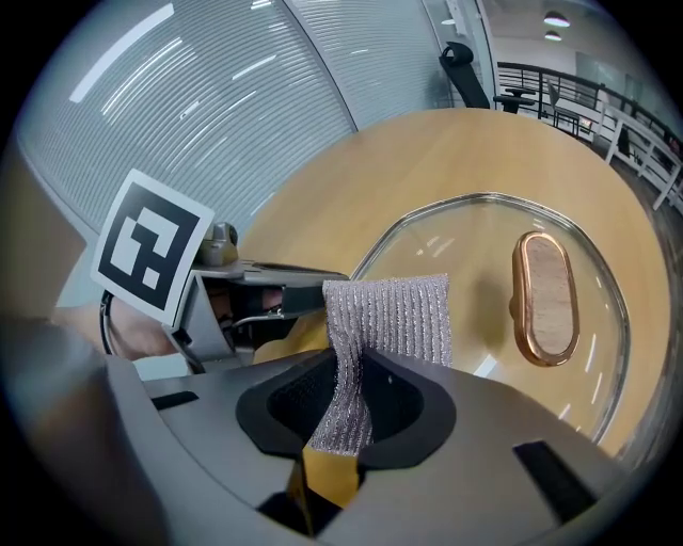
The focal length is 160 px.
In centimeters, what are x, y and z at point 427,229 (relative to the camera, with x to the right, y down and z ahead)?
(9.6, -5.0, 17.8)

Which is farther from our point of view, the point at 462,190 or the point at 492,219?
the point at 462,190

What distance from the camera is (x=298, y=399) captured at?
6.6cm

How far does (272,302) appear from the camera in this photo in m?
0.110

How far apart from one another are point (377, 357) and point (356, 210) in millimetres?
225

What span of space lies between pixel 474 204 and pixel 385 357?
20.8 cm

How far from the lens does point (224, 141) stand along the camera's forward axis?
0.372 metres

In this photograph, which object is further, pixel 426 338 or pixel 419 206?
pixel 419 206

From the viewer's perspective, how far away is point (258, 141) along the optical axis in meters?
0.444

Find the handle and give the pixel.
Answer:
(544, 299)

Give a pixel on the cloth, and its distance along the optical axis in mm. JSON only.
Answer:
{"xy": [390, 315], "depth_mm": 113}

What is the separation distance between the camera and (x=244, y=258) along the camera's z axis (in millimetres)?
362

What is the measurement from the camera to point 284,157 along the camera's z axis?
53.2 cm

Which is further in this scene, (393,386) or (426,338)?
(426,338)

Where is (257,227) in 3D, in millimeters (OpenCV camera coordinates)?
(-265, -130, 431)

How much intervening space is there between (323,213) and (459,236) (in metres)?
0.230

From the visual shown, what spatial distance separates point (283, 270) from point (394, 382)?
0.109m

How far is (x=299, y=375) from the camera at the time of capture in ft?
0.222

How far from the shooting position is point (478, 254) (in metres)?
0.137
